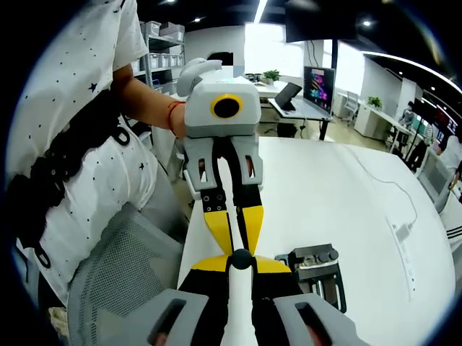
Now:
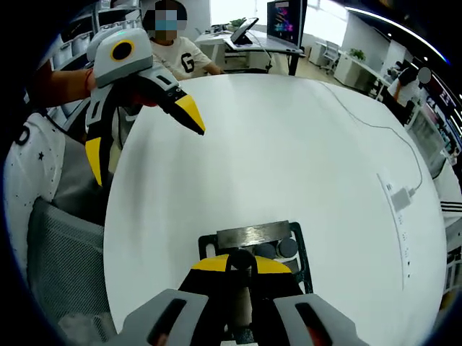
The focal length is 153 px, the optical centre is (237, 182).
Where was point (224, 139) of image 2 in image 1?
[284, 193]
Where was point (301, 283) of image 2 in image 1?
[334, 285]
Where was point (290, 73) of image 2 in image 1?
[321, 136]
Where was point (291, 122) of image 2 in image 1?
[325, 183]
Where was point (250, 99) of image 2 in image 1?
[296, 162]
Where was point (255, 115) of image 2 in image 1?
[302, 177]
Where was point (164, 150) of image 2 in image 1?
hidden
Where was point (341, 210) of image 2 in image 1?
[357, 241]
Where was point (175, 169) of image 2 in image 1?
hidden
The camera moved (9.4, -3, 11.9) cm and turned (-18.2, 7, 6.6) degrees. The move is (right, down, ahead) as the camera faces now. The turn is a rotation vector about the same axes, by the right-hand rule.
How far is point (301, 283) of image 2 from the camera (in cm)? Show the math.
In image 1: (334, 285)
Lens distortion: too large to triangulate
Depth ≈ 15.8 cm
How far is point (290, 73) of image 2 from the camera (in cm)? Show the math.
In image 1: (321, 136)
Lens distortion: too large to triangulate
Depth ≈ 58.2 cm
